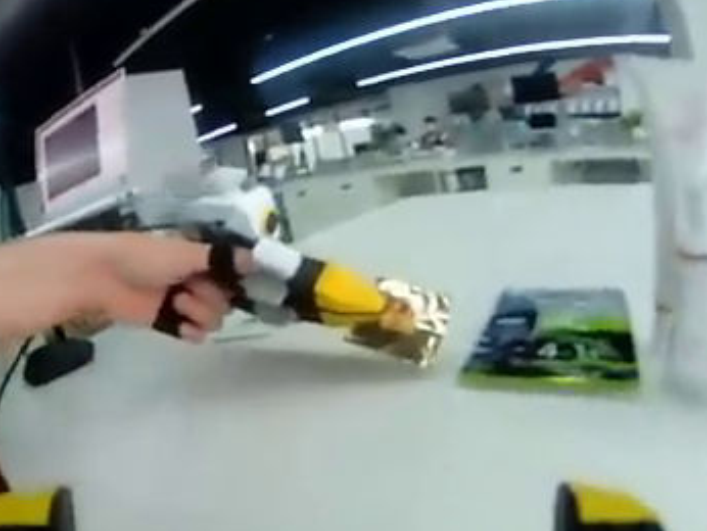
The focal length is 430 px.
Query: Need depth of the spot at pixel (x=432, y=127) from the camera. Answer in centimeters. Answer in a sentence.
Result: Relative to the camera, the spot at pixel (x=432, y=127) sits at a depth of 460.4 cm.
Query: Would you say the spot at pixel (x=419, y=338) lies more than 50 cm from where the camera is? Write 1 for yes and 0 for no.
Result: 0
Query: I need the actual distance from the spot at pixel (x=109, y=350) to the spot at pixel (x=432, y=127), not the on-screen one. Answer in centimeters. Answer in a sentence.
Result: A straight line from the spot at pixel (x=109, y=350) to the spot at pixel (x=432, y=127) would be 463.0 cm long.
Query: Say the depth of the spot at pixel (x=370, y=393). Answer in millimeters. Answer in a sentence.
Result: The spot at pixel (x=370, y=393) has a depth from the camera of 268 mm.
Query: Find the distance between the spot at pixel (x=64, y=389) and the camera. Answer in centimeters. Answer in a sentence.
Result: Along the camera's viewing axis, the spot at pixel (x=64, y=389) is 35.4 cm out.
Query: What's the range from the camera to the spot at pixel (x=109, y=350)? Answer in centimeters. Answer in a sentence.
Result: From the viewpoint of this photo, the spot at pixel (x=109, y=350) is 44.6 cm away.
